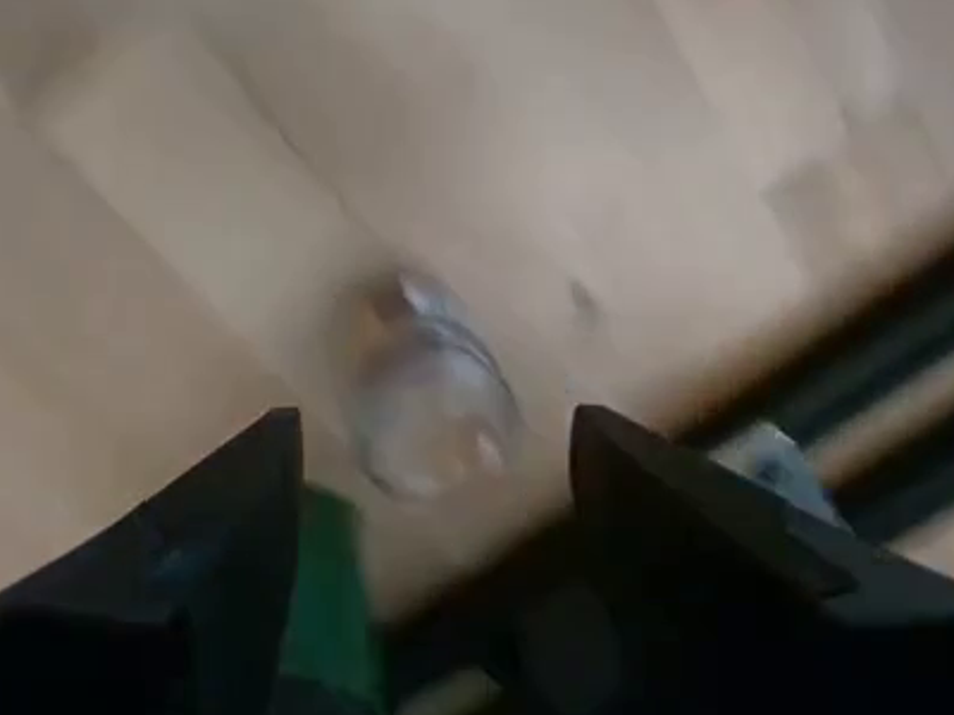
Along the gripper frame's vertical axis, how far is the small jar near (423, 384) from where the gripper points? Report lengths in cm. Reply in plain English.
The up/down offset of the small jar near (423, 384) from the tool axis, in the gripper's frame, is 2.6 centimeters down.
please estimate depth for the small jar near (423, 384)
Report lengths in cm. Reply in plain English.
Seen from the camera, the small jar near (423, 384) lies at a depth of 18.3 centimeters.
